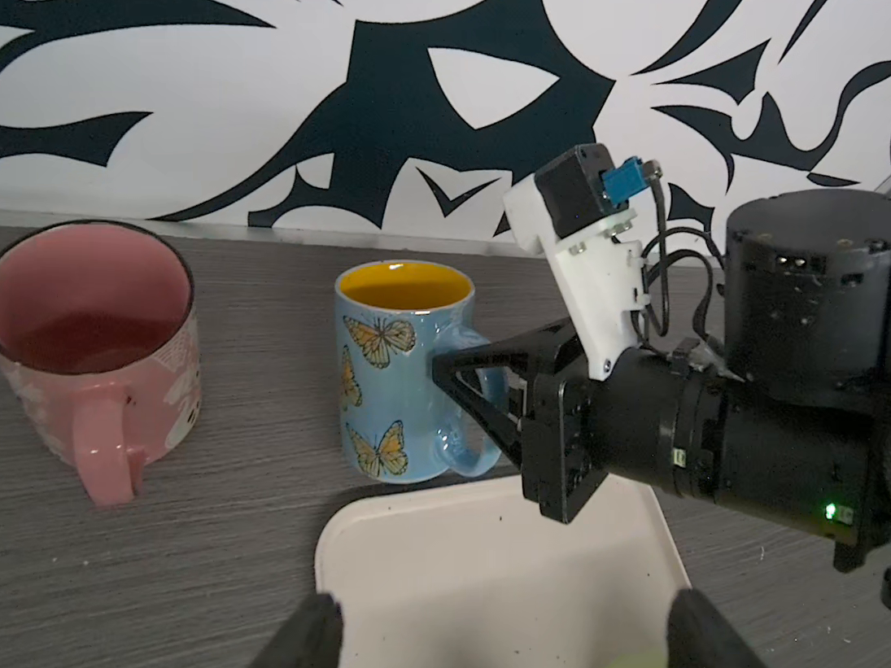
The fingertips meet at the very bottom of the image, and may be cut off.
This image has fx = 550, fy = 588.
fingertips to the tray located at (457,566) along approach axis (metres) = 0.196
fingertips to the blue butterfly mug located at (382,373) along approach axis (metres) = 0.189
sideways move to the blue butterfly mug located at (382,373) (metres; count left as positive) = 0.061
L/R of the tray located at (457,566) w.r.t. gripper = left
